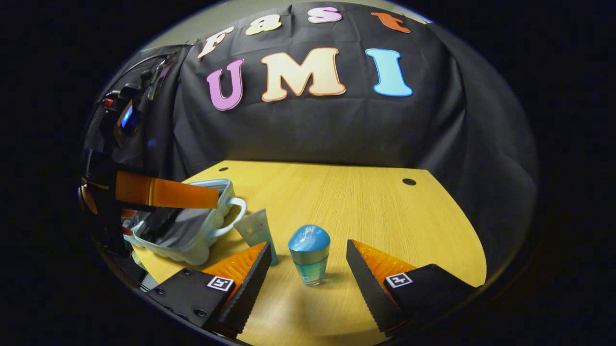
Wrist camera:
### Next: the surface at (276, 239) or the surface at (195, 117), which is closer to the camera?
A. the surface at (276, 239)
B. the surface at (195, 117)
A. the surface at (276, 239)

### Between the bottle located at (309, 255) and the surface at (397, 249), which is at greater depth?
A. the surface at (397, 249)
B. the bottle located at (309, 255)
A. the surface at (397, 249)

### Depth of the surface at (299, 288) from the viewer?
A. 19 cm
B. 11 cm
A. 19 cm

